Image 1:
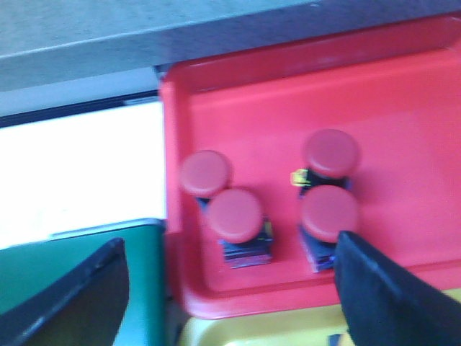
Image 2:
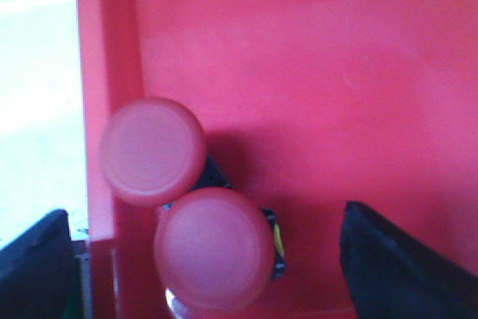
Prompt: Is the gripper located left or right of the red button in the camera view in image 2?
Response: Right

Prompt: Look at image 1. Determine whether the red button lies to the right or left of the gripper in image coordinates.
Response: Right

